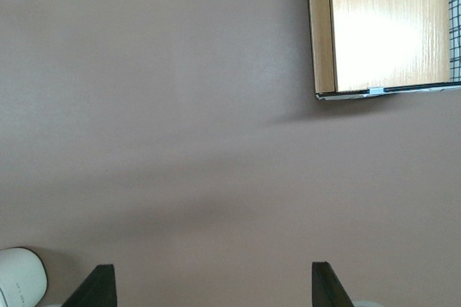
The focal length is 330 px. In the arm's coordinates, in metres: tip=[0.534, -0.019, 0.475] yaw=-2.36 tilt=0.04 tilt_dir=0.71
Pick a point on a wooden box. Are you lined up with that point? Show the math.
Wooden box: at (395, 16)
Where the gripper would land: (245, 142)
Gap right in the picture ≈ 0.210 m
Gap up in the picture ≈ 0.186 m
Picture right, in the arm's axes = (cos(yaw), sin(yaw)) = (cos(-2.36), sin(-2.36)) = (-0.710, -0.704)
Picture up, in the arm's axes = (-sin(yaw), cos(yaw)) = (0.704, -0.710)
Move = gap right × picture right + gap up × picture up = 0.210 × (-0.710, -0.704) + 0.186 × (0.704, -0.710) = (-0.018, -0.280) m
Goal = tip + move = (0.534, -0.019) + (-0.018, -0.280) = (0.516, -0.299) m
Distance to move = √((-0.018)² + (-0.280)²) = 0.281 m
Lined up (within 0.02 m)? 0.281 ≥ 0.02, so no
